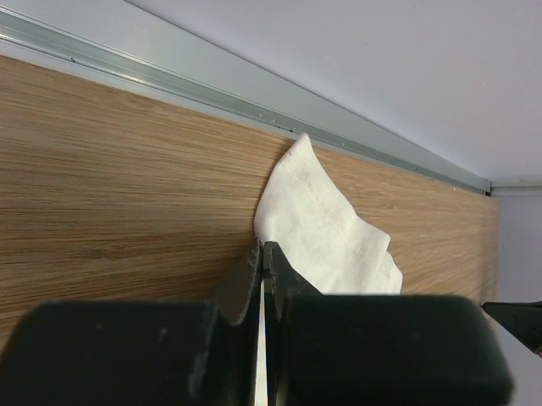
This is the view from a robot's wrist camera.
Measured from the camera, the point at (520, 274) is 66 centimetres away.
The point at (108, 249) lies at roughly 10 centimetres from the camera.
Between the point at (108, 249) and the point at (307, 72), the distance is 14 centimetres.
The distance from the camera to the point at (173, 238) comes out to 12 centimetres.
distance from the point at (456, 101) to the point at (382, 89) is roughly 6 centimetres
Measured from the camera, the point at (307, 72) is 19 centimetres away.
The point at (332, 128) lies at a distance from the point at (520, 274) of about 65 centimetres.
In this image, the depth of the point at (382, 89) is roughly 21 centimetres.
